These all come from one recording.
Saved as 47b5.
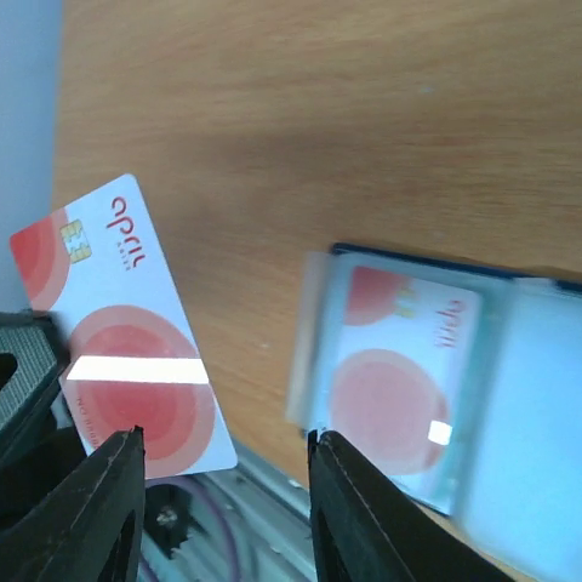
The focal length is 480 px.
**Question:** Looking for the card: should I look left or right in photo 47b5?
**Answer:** left

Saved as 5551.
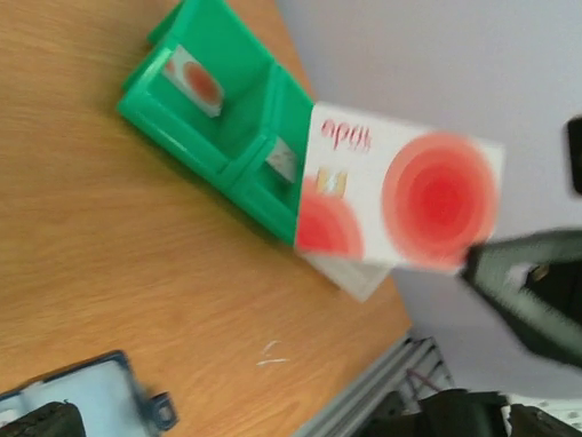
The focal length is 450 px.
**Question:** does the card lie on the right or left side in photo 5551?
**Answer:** right

